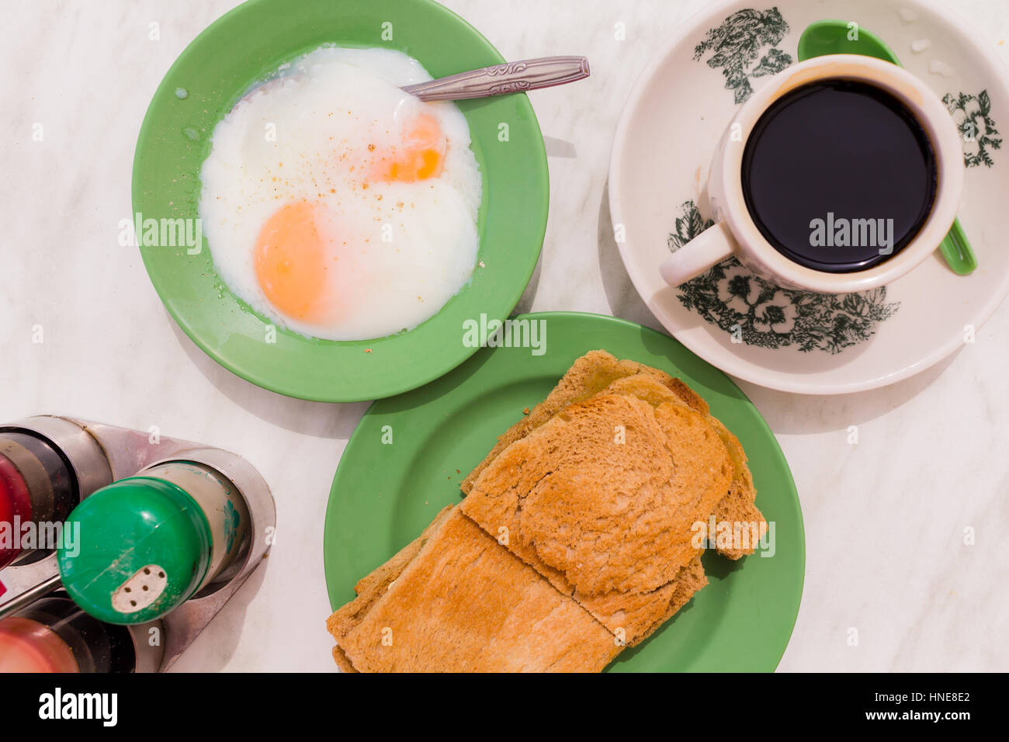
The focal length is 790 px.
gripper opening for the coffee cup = 8cm
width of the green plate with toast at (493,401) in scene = 18cm
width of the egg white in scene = 11cm
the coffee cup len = 11cm
